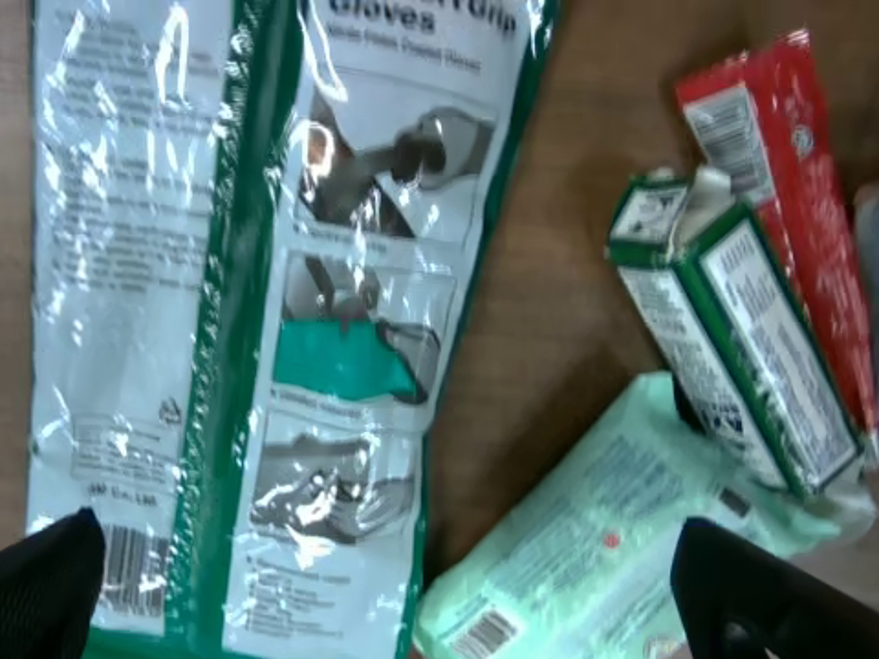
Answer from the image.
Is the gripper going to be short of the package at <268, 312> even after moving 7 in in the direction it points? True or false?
false
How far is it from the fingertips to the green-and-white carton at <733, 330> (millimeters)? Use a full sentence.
Right now, the green-and-white carton at <733, 330> is 118 mm from the gripper tips.
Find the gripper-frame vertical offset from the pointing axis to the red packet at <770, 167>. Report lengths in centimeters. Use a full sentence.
The up/down move of the end effector in its own frame that lines it up with the red packet at <770, 167> is 4.4 cm up.
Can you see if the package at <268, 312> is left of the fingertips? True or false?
true
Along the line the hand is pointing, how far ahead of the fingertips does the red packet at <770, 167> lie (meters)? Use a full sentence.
The approach-axis offset between the TCP and the red packet at <770, 167> is 0.093 m.
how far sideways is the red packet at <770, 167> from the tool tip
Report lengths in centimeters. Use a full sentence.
Taken left-right from the claw, the red packet at <770, 167> is located 10.4 cm right.
